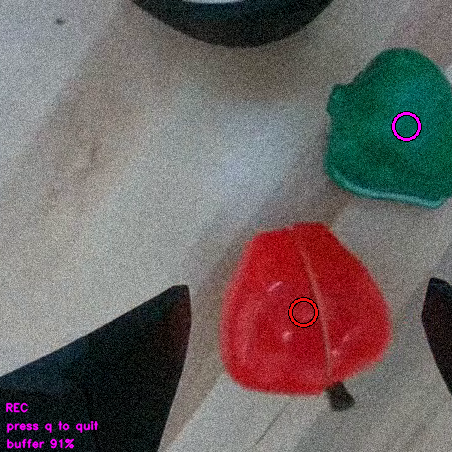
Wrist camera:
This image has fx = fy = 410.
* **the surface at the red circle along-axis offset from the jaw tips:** 13 mm.
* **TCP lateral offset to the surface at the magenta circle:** Right 33 mm.
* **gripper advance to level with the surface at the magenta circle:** 33 mm.
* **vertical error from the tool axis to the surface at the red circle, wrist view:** Down 11 mm.
